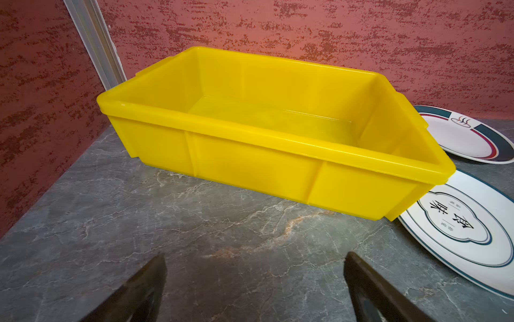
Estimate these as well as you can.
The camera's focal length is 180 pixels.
which nearer the teal-rimmed white plate at pixel column 459, row 220 or the yellow plastic bin at pixel column 302, row 151:
The yellow plastic bin.
the yellow plastic bin at pixel column 302, row 151 len:
36 cm.
